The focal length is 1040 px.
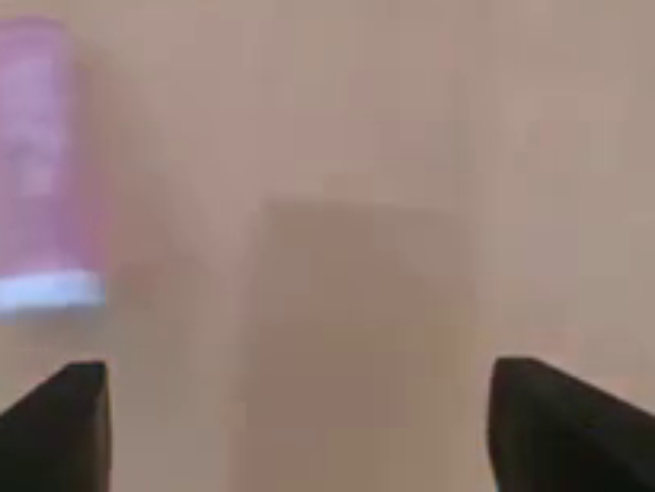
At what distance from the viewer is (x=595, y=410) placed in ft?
0.302

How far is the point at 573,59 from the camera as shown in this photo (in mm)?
227

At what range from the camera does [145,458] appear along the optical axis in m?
0.231

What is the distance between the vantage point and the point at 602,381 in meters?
0.225

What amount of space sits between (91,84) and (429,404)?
10.6cm

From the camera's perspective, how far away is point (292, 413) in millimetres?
229

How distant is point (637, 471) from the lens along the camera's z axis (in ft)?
0.263

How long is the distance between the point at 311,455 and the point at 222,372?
0.089 ft

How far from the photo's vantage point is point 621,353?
0.224 m

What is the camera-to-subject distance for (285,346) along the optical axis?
0.753 feet

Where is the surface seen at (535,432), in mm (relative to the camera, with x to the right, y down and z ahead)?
(19, 17, 99)

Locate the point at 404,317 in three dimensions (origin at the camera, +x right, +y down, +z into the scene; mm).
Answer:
(16, 16, 228)

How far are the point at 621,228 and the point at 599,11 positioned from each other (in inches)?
1.85

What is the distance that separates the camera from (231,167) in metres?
0.232

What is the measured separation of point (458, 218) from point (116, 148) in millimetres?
79

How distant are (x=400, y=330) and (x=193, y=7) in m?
0.087

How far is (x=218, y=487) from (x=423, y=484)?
1.78 inches

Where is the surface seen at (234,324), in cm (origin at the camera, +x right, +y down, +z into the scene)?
(-2.1, 1.8, 23.1)
